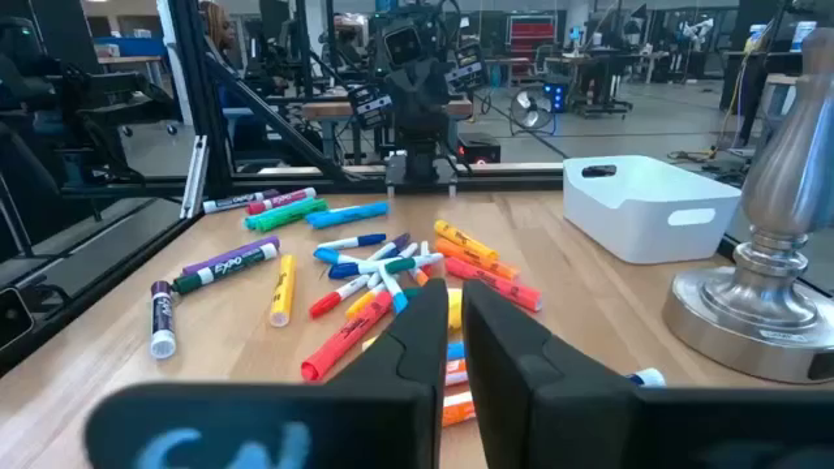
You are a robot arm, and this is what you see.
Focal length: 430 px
**Say whether the arm needs to shift left or right to align with the markers at pixel (x=379, y=266).**
left

